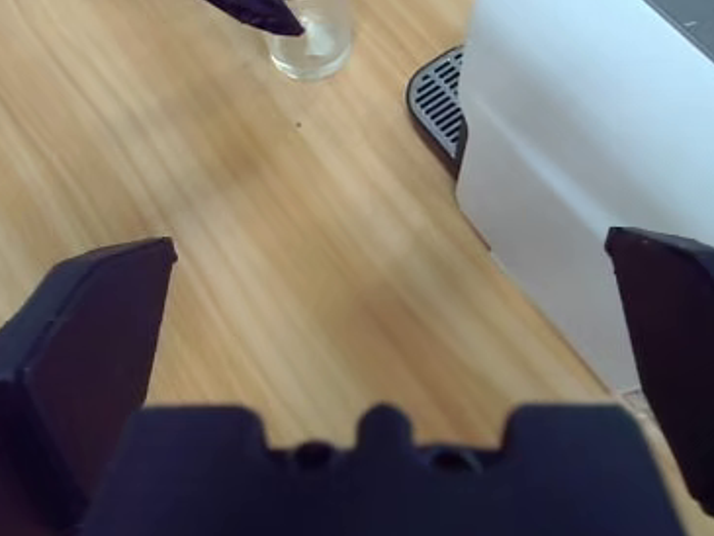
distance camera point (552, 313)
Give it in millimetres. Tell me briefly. Looking through the camera, point (552, 313) is about 382 mm away.
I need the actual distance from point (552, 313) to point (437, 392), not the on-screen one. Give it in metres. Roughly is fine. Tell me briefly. Point (437, 392) lies at a distance from point (552, 313) of about 0.09 m.
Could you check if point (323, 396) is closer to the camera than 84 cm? Yes
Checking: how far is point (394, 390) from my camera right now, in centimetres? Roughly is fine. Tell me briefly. The camera is separated from point (394, 390) by 39 cm.
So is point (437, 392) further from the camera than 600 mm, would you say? No
